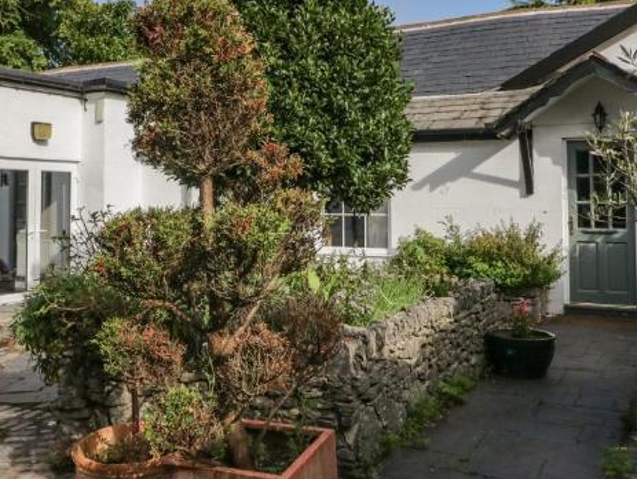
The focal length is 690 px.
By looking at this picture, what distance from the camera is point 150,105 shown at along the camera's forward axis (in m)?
3.94

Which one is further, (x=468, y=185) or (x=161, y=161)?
(x=468, y=185)

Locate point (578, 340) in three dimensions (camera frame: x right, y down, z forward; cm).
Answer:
(355, 136, 1005)

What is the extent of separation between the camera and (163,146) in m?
4.02

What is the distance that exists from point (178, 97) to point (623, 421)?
5043mm

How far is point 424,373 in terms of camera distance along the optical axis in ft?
22.8

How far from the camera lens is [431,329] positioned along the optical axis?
707 centimetres

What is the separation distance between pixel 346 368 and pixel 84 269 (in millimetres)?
2126

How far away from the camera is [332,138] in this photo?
8539mm

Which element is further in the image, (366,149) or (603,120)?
(603,120)

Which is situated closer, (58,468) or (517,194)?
(58,468)

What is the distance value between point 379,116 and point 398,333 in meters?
3.49

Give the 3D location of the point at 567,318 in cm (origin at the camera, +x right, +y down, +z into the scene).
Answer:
(392, 122, 1153)

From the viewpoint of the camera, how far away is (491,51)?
1463 cm

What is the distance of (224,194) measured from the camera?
426 centimetres

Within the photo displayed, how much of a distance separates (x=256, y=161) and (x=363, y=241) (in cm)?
925

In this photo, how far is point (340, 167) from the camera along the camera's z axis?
8.72 metres

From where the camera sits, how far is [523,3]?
30459 millimetres

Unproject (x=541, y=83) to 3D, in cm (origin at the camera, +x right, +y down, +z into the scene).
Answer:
(397, -285, 1266)

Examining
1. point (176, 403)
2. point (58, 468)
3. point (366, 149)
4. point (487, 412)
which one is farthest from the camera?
point (366, 149)

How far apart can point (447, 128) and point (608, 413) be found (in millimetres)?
6520

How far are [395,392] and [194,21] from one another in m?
3.71

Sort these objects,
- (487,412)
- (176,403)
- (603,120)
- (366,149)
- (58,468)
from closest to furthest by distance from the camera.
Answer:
(176,403), (58,468), (487,412), (366,149), (603,120)
